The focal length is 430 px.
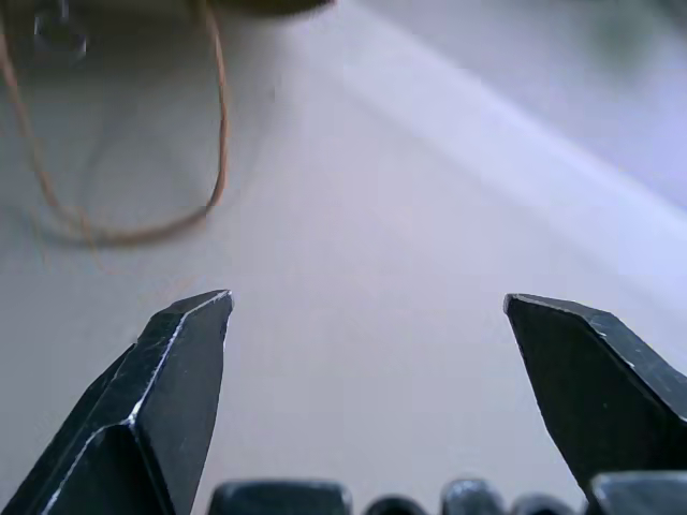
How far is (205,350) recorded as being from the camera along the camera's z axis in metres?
0.084

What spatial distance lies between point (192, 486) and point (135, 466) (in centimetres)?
1.8

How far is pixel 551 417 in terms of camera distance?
85 mm

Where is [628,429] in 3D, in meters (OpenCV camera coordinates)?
(0.045, 0.027, 0.065)

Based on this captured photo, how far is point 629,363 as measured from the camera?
0.216 ft

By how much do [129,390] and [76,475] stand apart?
0.49 inches

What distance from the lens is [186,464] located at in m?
0.070

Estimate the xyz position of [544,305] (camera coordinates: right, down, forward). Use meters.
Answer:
(0.044, 0.010, 0.089)

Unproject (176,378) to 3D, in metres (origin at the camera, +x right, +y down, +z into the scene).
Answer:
(-0.027, 0.020, 0.070)

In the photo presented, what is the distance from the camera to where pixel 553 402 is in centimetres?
8.4

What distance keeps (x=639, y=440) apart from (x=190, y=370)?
0.073m

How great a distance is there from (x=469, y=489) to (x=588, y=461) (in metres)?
0.029

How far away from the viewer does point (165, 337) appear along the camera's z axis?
7.2cm

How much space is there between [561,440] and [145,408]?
0.248ft

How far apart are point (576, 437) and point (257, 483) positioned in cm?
5.9

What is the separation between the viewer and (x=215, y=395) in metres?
0.090

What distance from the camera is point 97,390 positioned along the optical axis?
0.208 feet

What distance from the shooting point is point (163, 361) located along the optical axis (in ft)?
0.220
